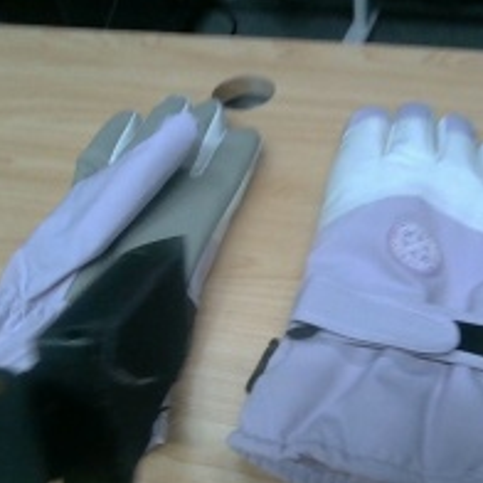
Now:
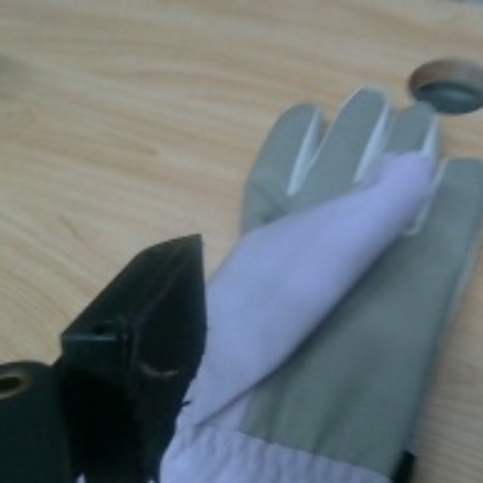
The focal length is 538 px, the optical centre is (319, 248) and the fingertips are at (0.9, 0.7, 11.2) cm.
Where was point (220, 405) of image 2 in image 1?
[49, 285]
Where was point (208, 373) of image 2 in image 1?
[37, 266]
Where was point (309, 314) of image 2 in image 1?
[113, 221]
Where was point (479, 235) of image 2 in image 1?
[249, 173]
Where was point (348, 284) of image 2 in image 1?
[142, 201]
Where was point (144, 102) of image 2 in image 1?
[2, 128]
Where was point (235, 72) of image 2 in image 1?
[78, 101]
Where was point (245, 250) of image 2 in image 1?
[71, 195]
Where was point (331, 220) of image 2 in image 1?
[125, 162]
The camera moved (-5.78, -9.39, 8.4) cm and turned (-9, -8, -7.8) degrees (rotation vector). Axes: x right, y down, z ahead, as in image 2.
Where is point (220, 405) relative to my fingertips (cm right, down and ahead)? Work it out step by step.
Match in image 1: (49, 285)
Lens distortion: small
Without the rotation = (49, 285) rotated by (9, 8, 7.8) degrees = (139, 170)
Shift in y = 170 - 405 = -235 px
Pixels from centre = 170 - 248 = -78 px
Depth = (focal length * move down - pixels from centre * move ahead) / shift = (538 * (-9.39) - (-78) * 8.4) / (-235) = (-5051.82 - (-655.2)) / (-235) = -4396.62 / (-235) = 18.7 cm
Right of the camera = (x - centre x) * depth / focal length = (220 - 319) * 18.7 / 538 = -3.4 cm
Down from the camera = (y - centre y) * depth / focal length = (405 - 248) * 18.7 / 538 = 5.5 cm
Offset = (right, down, depth) - fingertips = (-3.4, 5.5, 18.7) - (0.9, 0.7, 11.2) = (-4.3, 4.8, 7.5) cm
Is that point where the fingertips would close? no
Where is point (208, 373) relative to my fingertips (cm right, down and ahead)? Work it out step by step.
Match in image 1: (37, 266)
Lens distortion: small
Without the rotation = (37, 266) rotated by (9, 8, 7.8) degrees = (130, 151)
Shift in y = 151 - 373 = -222 px
Pixels from centre = 151 - 248 = -97 px
Depth = (focal length * move down - pixels from centre * move ahead) / shift = (538 * (-9.39) - (-97) * 8.4) / (-222) = (-5051.82 - (-814.8)) / (-222) = -4237.02 / (-222) = 19.1 cm
Right of the camera = (x - centre x) * depth / focal length = (208 - 319) * 19.1 / 538 = -3.9 cm
Down from the camera = (y - centre y) * depth / focal length = (373 - 248) * 19.1 / 538 = 4.4 cm
Offset = (right, down, depth) - fingertips = (-3.9, 4.4, 19.1) - (0.9, 0.7, 11.2) = (-4.8, 3.7, 7.9) cm
Is that point where the fingertips would close? no
